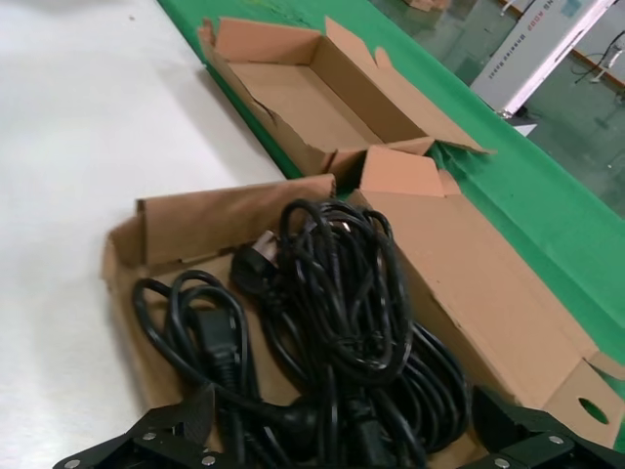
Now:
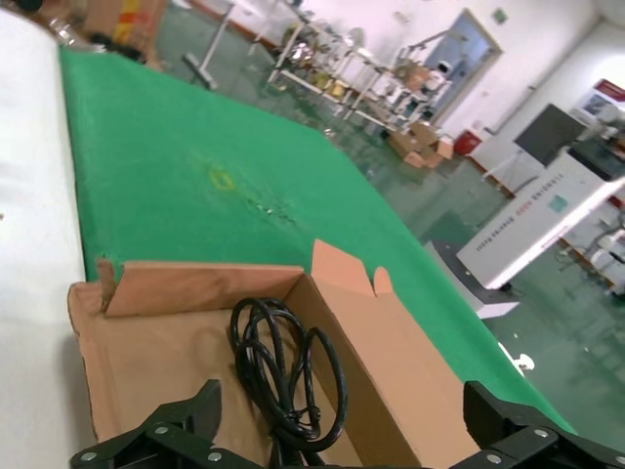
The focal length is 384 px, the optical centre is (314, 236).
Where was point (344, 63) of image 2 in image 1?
out of view
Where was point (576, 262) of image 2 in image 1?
[608, 85]
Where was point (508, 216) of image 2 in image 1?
[519, 34]
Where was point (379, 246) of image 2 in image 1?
[379, 41]
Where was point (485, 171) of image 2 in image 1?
[505, 3]
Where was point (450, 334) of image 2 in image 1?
[440, 93]
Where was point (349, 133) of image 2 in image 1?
out of view
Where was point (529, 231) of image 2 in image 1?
[541, 45]
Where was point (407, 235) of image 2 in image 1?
[403, 35]
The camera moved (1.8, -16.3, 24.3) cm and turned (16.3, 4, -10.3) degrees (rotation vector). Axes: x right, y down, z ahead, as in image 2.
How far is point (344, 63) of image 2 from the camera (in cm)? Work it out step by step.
Same point in image 1: out of view, so can't triangulate
Estimated depth: about 445.9 cm
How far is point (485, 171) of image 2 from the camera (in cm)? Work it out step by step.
Same point in image 1: (505, 3)
Lens distortion: small
With the camera's turn undone = (505, 3) rotated by (-16.3, -4, 10.3) degrees = (479, 167)
Parallax in x = 479 - 485 = -6 px, too small to triangulate
Estimated depth: about 659.1 cm
